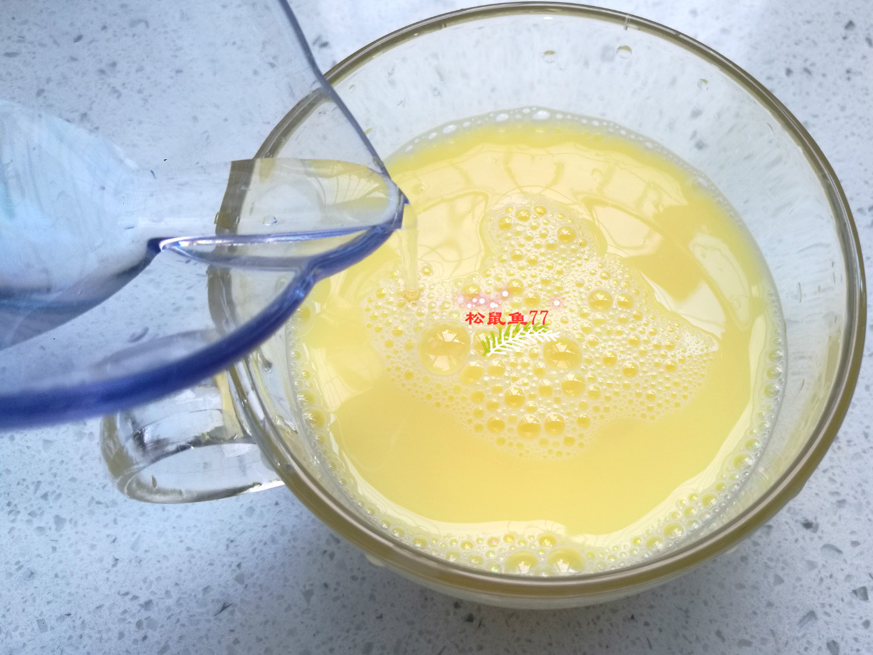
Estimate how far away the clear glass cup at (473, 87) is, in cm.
20.1
